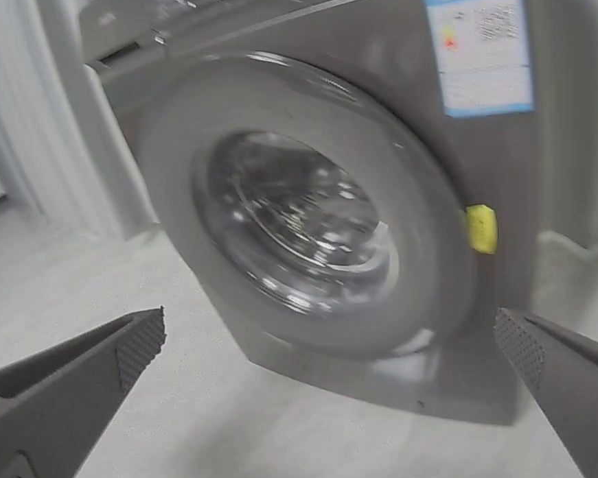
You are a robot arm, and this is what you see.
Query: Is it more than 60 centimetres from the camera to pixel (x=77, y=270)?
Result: Yes
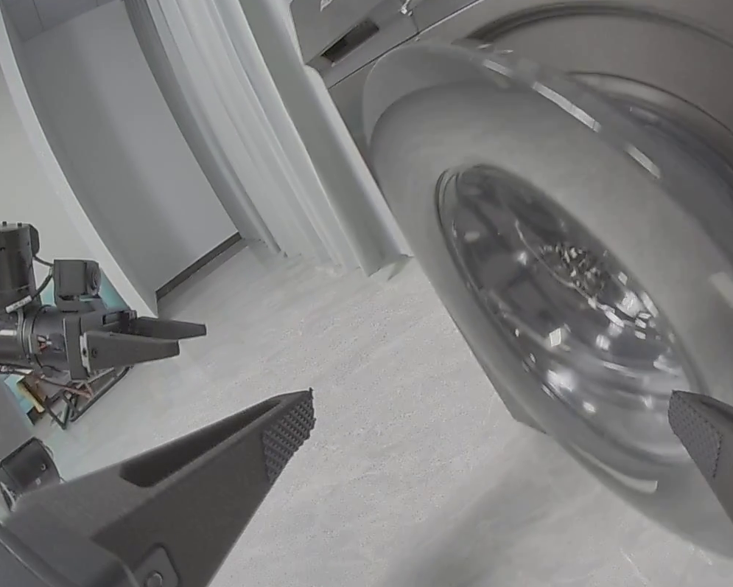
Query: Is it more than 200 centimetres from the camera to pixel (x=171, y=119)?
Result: Yes
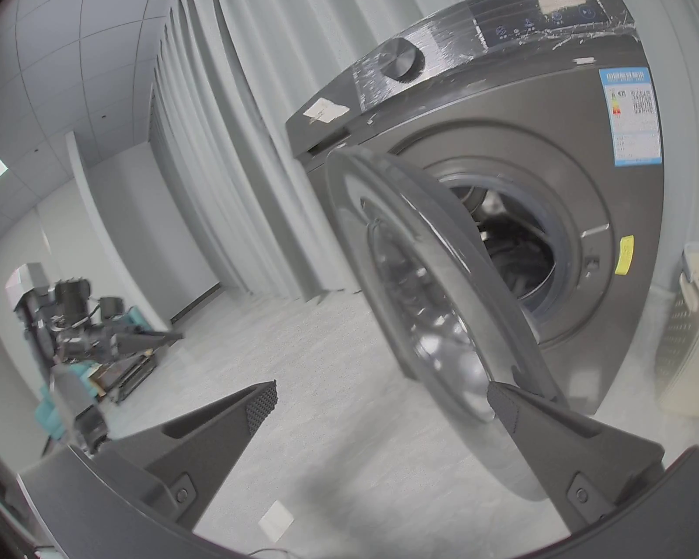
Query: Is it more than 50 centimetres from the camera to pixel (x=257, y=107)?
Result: Yes
